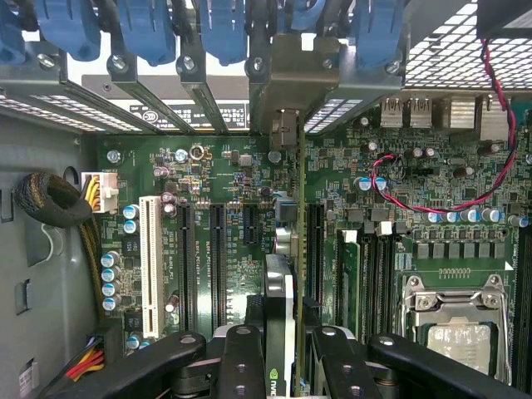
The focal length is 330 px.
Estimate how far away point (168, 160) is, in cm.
20.4
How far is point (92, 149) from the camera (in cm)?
20.1
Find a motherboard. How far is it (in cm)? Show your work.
Location: (427, 278)
Edges: (100, 220), (517, 254)
Span in the image = sqrt((517 - 100)^2 + (254 - 220)^2) = 418 px
Actual span ≈ 27.4 cm
Depth = focal length * actual span / span in the image = 330 * 27.4 / 418 = 21.6 cm
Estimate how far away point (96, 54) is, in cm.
9.1
